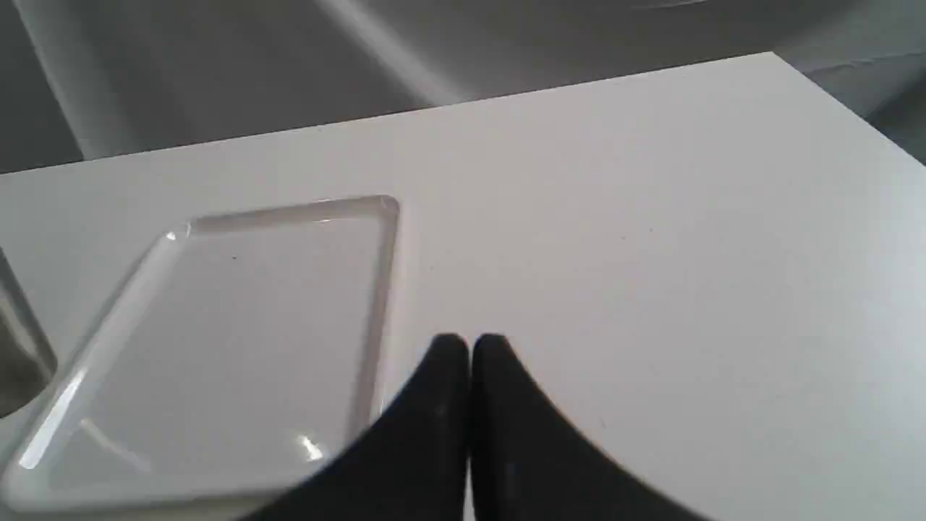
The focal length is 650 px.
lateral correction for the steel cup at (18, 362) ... left
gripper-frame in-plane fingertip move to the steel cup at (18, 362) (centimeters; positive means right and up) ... -25.9, -13.1
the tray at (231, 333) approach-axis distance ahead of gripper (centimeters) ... 25.7
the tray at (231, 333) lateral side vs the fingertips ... left
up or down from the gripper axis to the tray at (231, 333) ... down
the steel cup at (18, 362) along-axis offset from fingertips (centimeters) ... 21.6
